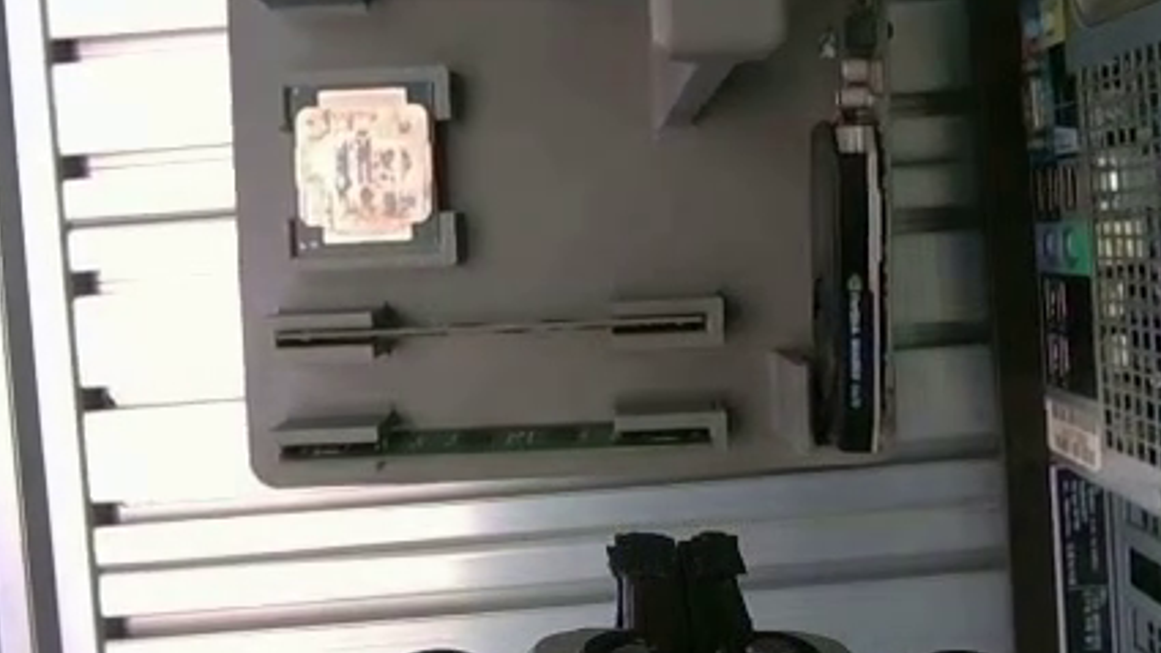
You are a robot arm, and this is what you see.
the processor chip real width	1.7 in
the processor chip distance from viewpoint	13.6 in
